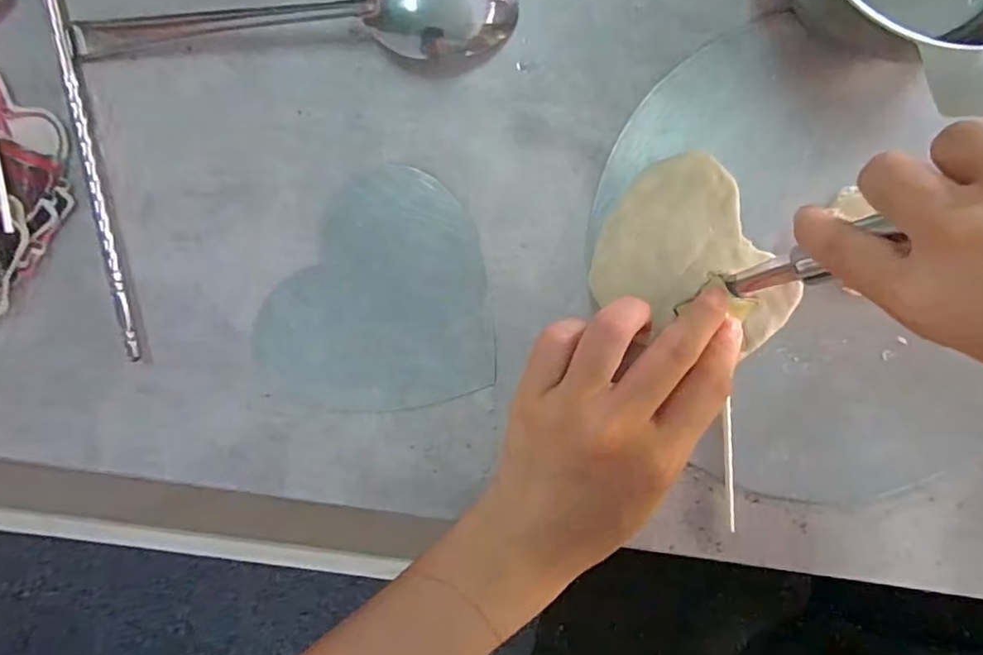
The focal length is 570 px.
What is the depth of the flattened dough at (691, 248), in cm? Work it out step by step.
Edge pixels: (608, 214), (803, 294)
True span ≈ 9.0 cm
Apparent span = sqrt((803 - 608)^2 + (294 - 214)^2) = 211 px
Depth = focal length * true span / apparent span = 570 * 9.0 / 211 = 24.3 cm
